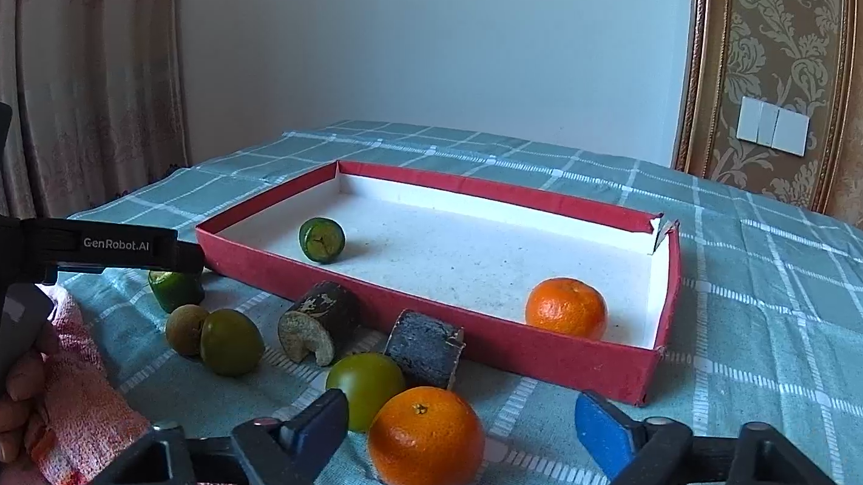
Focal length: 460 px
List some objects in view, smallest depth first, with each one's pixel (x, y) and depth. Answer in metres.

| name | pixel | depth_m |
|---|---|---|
| green round fruit | [368, 381] | 0.183 |
| dark wooden log piece | [427, 350] | 0.202 |
| green round fruit | [231, 344] | 0.207 |
| small brown fruit | [183, 330] | 0.216 |
| dark wooden log piece | [327, 316] | 0.223 |
| orange fruit | [568, 306] | 0.232 |
| green round fruit | [322, 240] | 0.310 |
| red and white box | [469, 253] | 0.345 |
| white light switch | [768, 119] | 0.726 |
| white light switch | [790, 134] | 0.726 |
| white light switch | [751, 110] | 0.728 |

